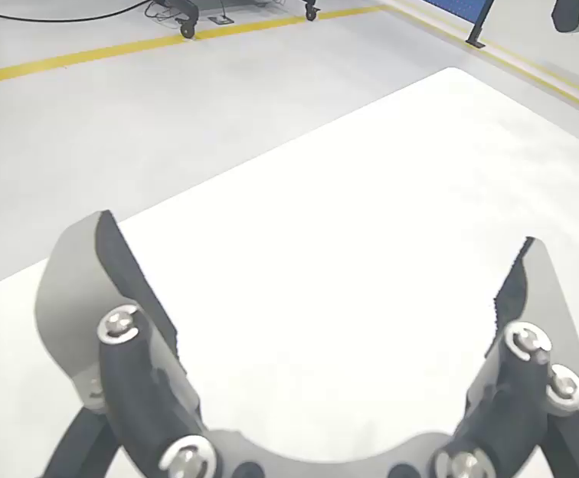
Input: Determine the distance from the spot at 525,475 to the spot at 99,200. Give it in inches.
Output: approximately 48.2 in
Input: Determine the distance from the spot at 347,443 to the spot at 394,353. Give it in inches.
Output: approximately 3.3 in
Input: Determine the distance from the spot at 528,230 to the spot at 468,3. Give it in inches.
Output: approximately 124.6 in
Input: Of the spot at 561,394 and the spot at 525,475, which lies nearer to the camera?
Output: the spot at 561,394
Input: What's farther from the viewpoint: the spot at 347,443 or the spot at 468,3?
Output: the spot at 468,3
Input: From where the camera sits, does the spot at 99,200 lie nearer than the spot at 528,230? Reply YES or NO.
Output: NO
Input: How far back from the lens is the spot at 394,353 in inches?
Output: approximately 11.9 in
